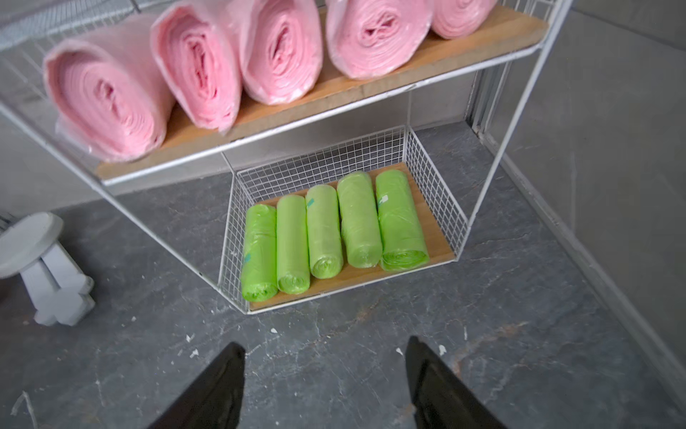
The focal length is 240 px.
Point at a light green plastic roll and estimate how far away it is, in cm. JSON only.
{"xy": [360, 233], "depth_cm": 30.9}
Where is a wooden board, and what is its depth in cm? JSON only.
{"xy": [353, 276], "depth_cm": 33.3}
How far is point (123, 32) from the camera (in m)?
0.138
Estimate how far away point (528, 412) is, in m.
0.232
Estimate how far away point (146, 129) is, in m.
0.144
